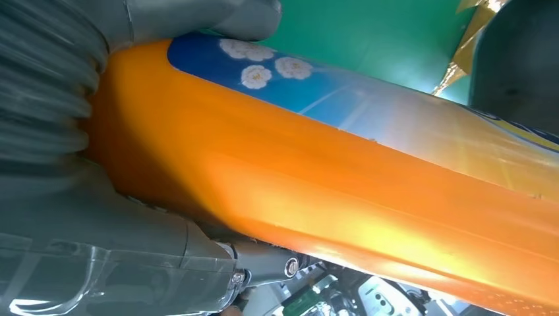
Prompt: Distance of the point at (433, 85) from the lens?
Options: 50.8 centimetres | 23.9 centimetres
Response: 50.8 centimetres

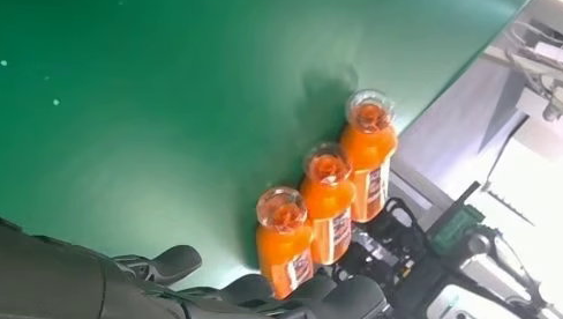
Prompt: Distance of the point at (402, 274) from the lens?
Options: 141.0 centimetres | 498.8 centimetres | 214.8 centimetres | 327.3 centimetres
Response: 141.0 centimetres

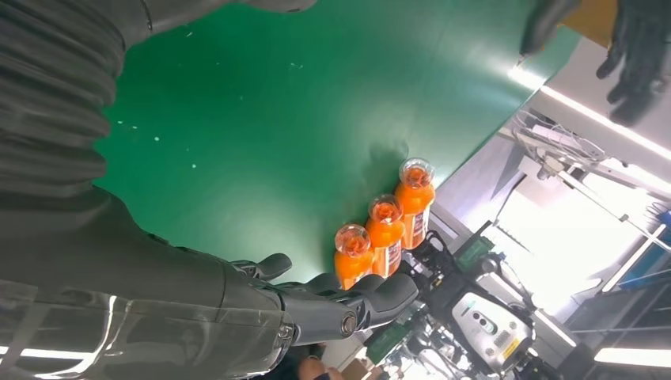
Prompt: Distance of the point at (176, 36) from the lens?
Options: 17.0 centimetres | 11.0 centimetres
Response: 17.0 centimetres

